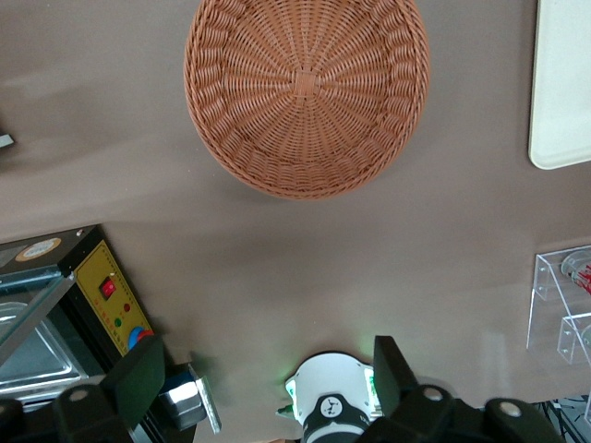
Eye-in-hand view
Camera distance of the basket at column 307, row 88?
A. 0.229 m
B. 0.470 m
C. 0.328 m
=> B
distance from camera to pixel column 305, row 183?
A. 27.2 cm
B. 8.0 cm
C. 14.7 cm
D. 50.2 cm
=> D
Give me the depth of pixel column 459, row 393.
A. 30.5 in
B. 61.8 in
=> A
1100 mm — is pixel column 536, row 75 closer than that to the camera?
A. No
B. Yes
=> B
